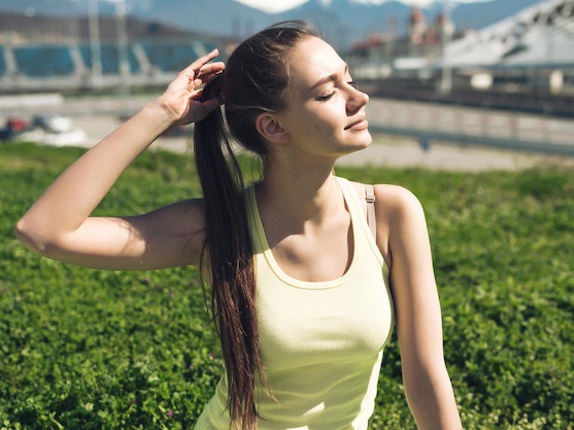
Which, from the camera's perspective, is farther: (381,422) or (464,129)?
(464,129)

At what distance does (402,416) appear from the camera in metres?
4.03

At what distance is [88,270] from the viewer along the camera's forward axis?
6691 millimetres

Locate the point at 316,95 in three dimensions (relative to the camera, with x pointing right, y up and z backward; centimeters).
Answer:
(9, 35, -238)

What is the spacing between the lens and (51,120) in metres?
40.3

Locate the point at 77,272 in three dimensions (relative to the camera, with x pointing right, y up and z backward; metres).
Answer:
(-1.71, -0.47, -6.68)

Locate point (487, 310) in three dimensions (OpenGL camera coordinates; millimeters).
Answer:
(1308, -620, -5308)

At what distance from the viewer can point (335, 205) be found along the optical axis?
255 cm

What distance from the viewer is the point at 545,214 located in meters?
11.4

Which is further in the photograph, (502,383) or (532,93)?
(532,93)

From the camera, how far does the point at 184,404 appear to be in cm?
375

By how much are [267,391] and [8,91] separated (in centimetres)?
7042

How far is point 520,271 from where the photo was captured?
7394mm

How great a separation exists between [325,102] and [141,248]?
704 millimetres

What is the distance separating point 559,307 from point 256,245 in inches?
142

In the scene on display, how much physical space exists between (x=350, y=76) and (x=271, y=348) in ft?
2.80

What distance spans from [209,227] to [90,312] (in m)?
3.36

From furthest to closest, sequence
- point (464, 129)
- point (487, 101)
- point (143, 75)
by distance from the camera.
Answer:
point (143, 75) → point (487, 101) → point (464, 129)

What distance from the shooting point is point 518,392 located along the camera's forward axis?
4.22 m

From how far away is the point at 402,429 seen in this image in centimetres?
390

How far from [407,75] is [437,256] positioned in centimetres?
5581

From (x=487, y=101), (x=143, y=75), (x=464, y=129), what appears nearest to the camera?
(x=464, y=129)

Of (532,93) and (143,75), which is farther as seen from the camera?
(143,75)
